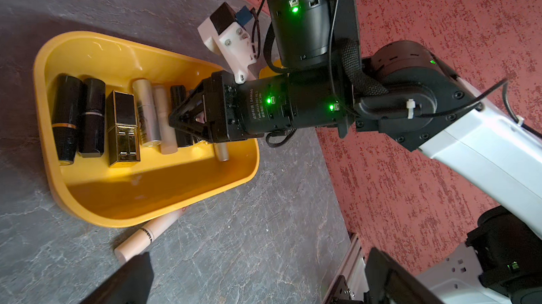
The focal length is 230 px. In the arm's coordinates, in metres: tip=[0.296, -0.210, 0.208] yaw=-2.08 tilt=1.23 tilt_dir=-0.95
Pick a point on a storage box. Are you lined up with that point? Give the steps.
Storage box: pixel (110, 197)
Where the gripper would land, going straight down: (87, 274)
Offset right in the image ~ -0.004 m
Offset up in the image ~ 0.064 m
Image right, in the arm's axes = (cos(yaw), sin(yaw)) = (cos(-2.08), sin(-2.08)) = (-0.487, -0.873)
Image up, in the arm's axes = (-sin(yaw), cos(yaw)) = (0.873, -0.487)
Move = offset right * image right + offset up * image up = -0.004 * (-0.487, -0.873) + 0.064 * (0.873, -0.487) = (0.058, -0.028) m
Goal = tip + move = (0.296, -0.210) + (0.058, -0.028) = (0.354, -0.238) m
Length of the move = sqrt(0.058**2 + (-0.028)**2) = 0.064 m
Lined up (within 0.02 m)? 0.064 >= 0.02, so no
